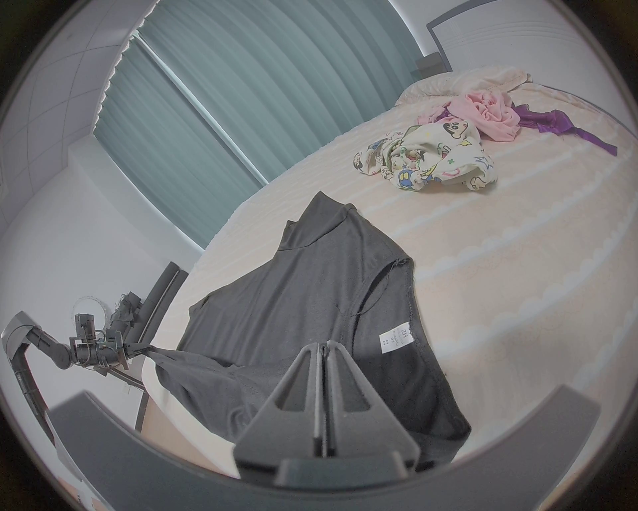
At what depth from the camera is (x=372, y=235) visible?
8.84 inches

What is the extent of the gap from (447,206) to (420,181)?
2.00 inches

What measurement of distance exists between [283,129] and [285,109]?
17.7 centimetres

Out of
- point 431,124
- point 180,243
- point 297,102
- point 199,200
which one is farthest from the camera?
point 180,243

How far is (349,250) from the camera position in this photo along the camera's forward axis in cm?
24.3

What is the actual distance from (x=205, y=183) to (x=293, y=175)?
1.44 meters

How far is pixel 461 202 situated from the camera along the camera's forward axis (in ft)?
0.60

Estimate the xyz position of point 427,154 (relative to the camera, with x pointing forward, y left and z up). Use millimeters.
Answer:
(218, -171, 159)

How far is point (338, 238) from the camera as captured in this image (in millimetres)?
273

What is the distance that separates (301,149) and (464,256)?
5.290 ft

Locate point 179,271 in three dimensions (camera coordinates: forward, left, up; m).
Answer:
(1.938, 1.883, -0.213)

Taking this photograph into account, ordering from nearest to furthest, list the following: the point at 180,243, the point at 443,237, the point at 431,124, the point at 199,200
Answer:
the point at 443,237 → the point at 431,124 → the point at 199,200 → the point at 180,243

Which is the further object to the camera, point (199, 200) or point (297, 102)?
point (199, 200)

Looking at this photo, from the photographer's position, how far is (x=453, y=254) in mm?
155

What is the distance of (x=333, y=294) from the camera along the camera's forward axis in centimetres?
21.1

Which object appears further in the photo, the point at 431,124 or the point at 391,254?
the point at 431,124

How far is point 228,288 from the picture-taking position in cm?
40.6

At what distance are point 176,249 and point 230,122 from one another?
6.113 ft

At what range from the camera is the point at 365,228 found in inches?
9.39

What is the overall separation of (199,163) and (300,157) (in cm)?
111.1

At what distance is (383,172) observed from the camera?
32.2 cm

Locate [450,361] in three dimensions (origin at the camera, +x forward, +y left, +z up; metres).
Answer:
(0.102, -0.104, -0.083)

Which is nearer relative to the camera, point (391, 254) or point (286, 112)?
point (391, 254)
